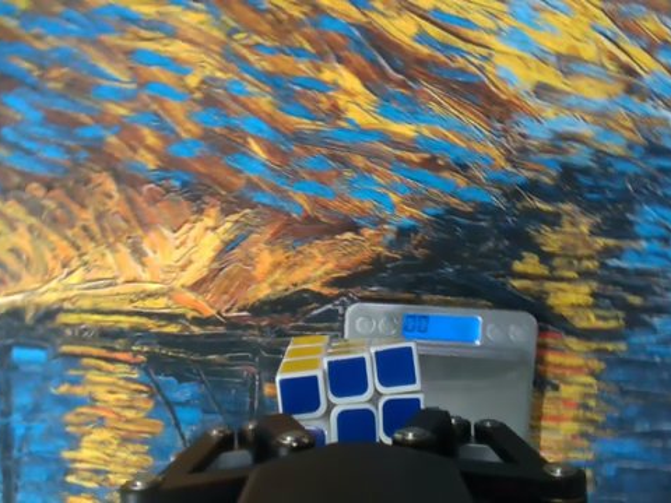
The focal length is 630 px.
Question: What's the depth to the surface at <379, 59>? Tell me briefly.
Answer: The surface at <379, 59> is at a depth of 34.1 cm.

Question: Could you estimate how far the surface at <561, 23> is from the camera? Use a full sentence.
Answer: The surface at <561, 23> has a depth from the camera of 33.4 cm.

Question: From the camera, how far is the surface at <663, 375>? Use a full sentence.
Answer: The distance from the camera to the surface at <663, 375> is 35.1 cm.

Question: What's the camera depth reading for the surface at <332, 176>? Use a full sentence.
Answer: The distance from the camera to the surface at <332, 176> comes out to 34.9 cm.

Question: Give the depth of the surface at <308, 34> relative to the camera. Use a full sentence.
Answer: From the viewpoint of this photo, the surface at <308, 34> is 34.2 cm away.

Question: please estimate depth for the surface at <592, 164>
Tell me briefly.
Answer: The surface at <592, 164> sits 34.1 cm from the camera.

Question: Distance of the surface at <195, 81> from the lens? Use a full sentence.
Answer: The surface at <195, 81> has a depth from the camera of 34.8 cm.

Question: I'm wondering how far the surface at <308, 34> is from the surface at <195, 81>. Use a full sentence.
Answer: The real-world distance between the surface at <195, 81> and the surface at <308, 34> is approximately 6.7 cm.

